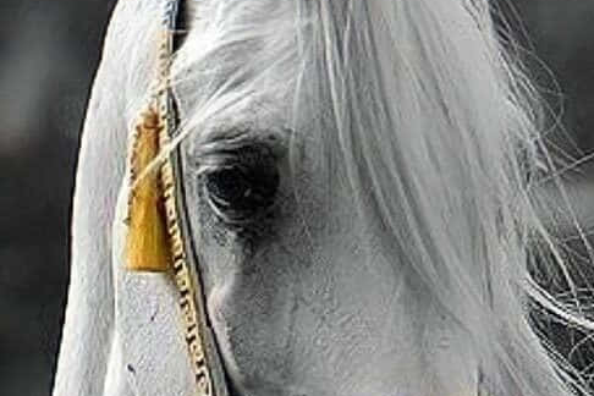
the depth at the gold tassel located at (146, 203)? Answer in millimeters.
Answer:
~2176mm.
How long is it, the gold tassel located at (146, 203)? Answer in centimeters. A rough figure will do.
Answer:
~10cm.
